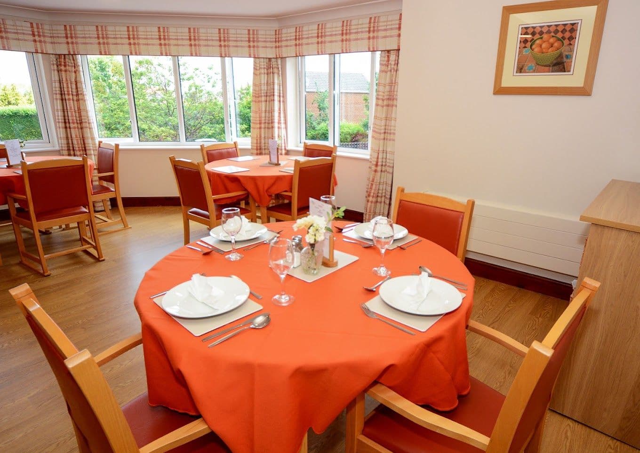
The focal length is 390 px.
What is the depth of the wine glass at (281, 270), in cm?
121.2
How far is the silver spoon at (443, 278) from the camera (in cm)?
144.1
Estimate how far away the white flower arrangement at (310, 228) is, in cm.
132.5
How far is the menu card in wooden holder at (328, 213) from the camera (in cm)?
146.4
